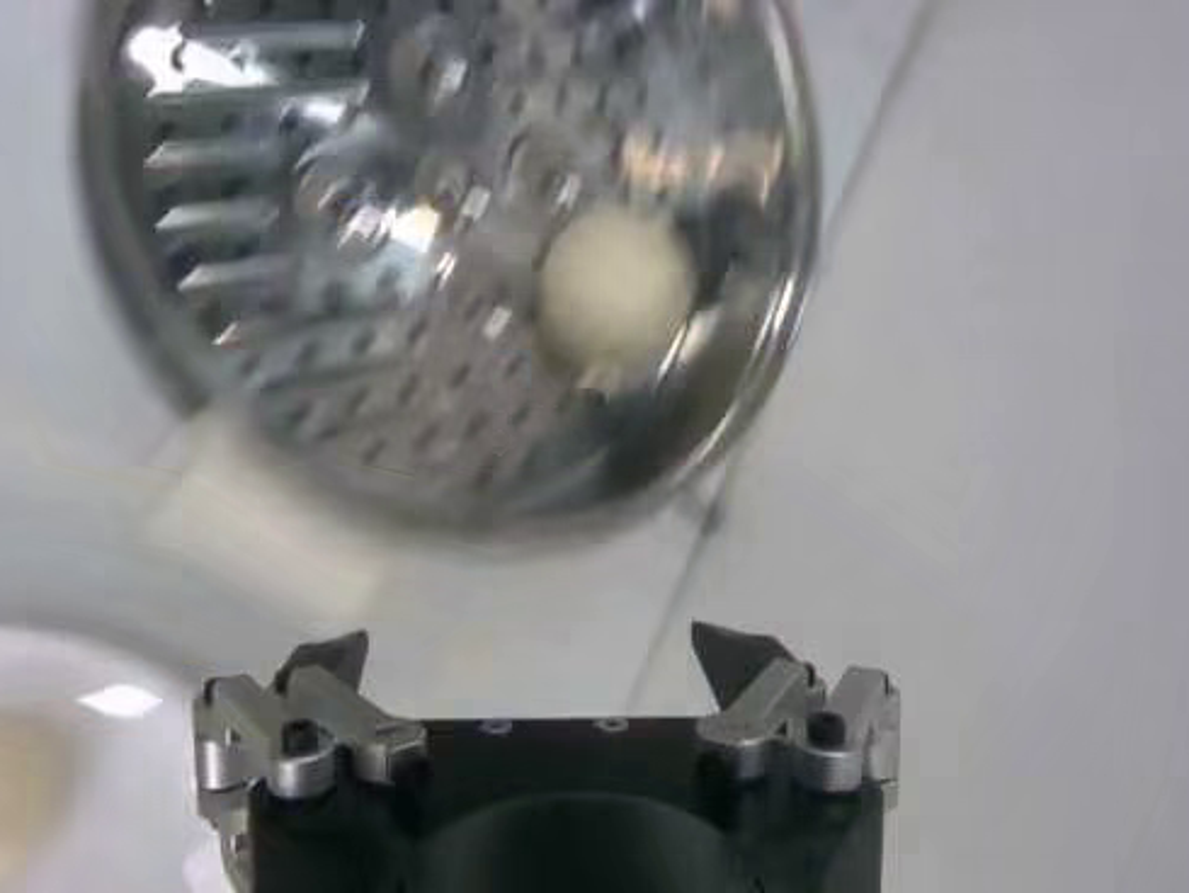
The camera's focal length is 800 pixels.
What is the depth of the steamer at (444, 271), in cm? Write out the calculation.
Physical span: about 27.6 cm
Edge pixels: (107, 271), (809, 271)
Apparent span = 809 - 107 = 702 px
Depth = focal length * physical span / apparent span = 800 * 27.6 / 702 = 31.5 cm
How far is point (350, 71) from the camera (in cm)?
32.9
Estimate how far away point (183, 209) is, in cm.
30.1
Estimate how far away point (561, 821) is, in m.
0.13
